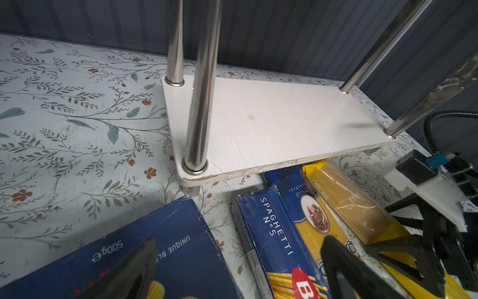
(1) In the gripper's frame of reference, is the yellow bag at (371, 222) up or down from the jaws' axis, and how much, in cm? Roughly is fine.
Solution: It's 13 cm down.
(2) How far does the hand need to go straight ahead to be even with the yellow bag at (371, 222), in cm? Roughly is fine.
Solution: Approximately 13 cm.
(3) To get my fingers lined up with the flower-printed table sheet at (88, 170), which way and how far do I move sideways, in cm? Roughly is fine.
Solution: 20 cm to the left, roughly.
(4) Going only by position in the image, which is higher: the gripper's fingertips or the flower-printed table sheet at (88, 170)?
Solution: The flower-printed table sheet at (88, 170) is higher in the image.
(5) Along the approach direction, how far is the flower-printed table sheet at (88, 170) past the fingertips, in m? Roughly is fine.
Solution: Approximately 0.13 m.
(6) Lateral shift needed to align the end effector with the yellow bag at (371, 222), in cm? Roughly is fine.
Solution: 21 cm to the right, more or less.
